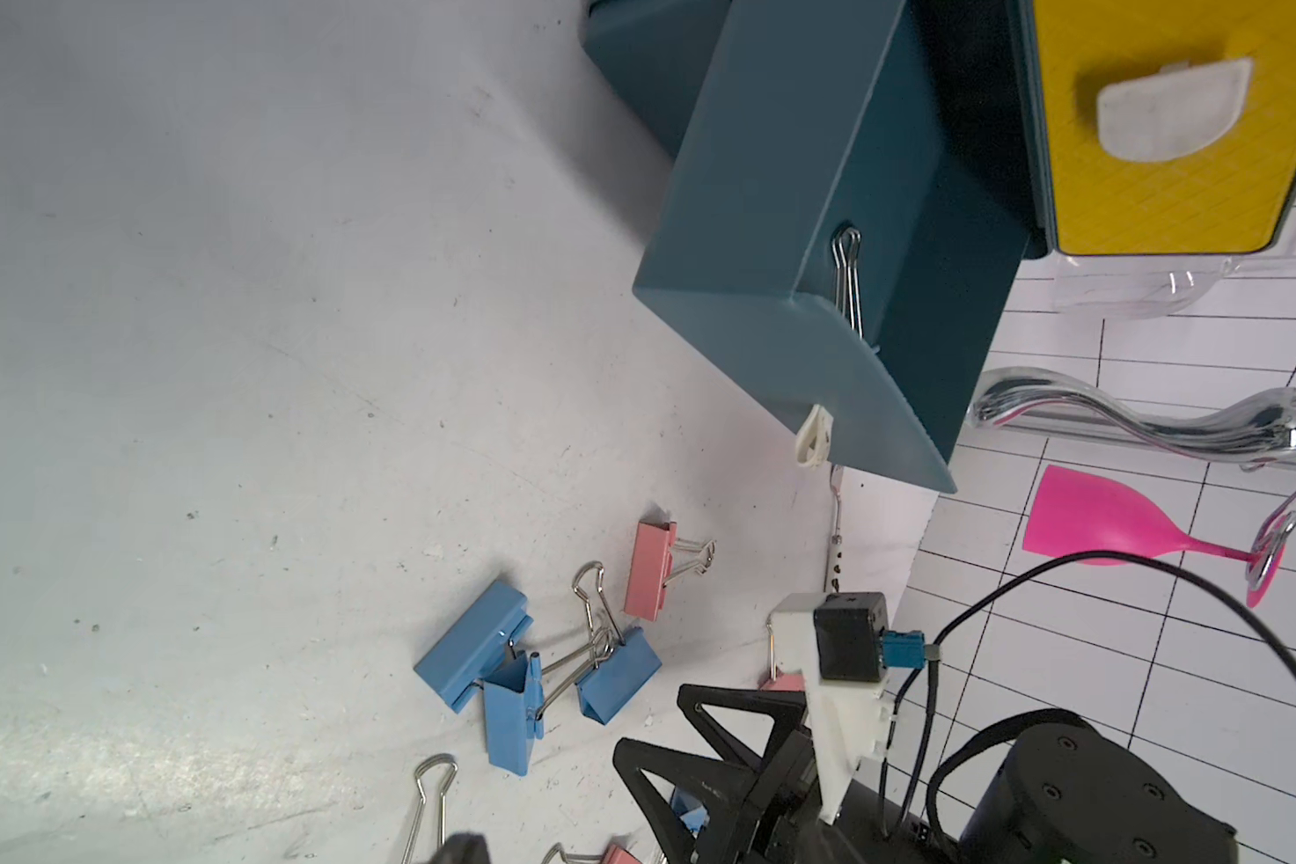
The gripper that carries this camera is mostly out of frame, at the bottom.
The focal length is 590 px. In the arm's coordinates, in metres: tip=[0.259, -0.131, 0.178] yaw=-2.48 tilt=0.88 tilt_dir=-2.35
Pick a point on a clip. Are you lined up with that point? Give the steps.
Clip: pixel (472, 649)
Spot straight below the gripper: (246, 564)
Error right in the image ≈ 0.068 m
Error up in the image ≈ -0.057 m
Image right, in the arm's axes = (cos(yaw), sin(yaw)) = (cos(-2.48), sin(-2.48)) = (-0.789, -0.614)
Image up, in the arm's axes = (-sin(yaw), cos(yaw)) = (0.614, -0.789)
Move = error right · image right + error up · image up = 0.068 · (-0.789, -0.614) + (-0.057) · (0.614, -0.789) = (-0.089, 0.003) m
New position = tip + move = (0.259, -0.131) + (-0.089, 0.003) = (0.170, -0.128) m
Distance to move = √((-0.089)² + 0.003²) = 0.089 m
Lined up (within 0.02 m)? 0.089 ≥ 0.02, so no
